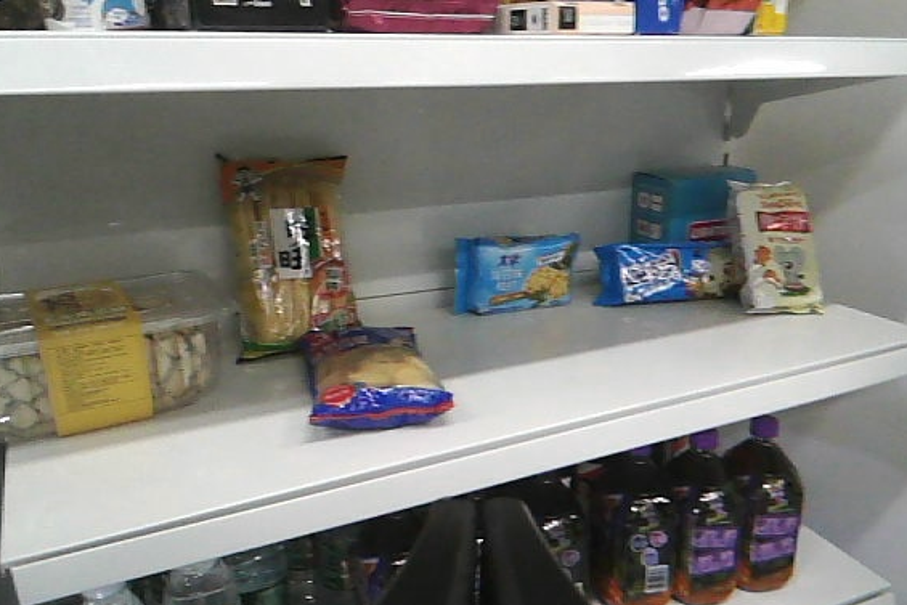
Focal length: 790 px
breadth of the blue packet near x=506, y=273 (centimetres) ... 8.6
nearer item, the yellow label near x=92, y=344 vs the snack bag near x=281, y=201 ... yellow label
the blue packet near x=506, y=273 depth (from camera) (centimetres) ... 89.6
